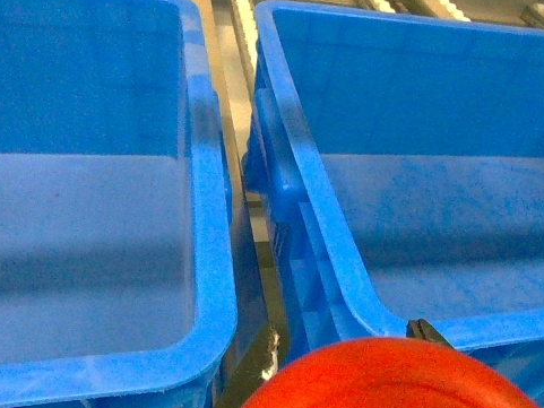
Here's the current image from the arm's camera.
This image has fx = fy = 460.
Prompt: Depth estimate for the spot at pixel (321,251), please. Tell me briefly.
Response: Relative to the camera, the spot at pixel (321,251) sits at a depth of 216 mm.

Prompt: Depth estimate for the spot at pixel (338,88), please. Tell me briefly.
Response: Relative to the camera, the spot at pixel (338,88) sits at a depth of 447 mm.

Prompt: Depth estimate for the spot at pixel (135,12), please. Tell me briefly.
Response: Relative to the camera, the spot at pixel (135,12) sits at a depth of 370 mm.

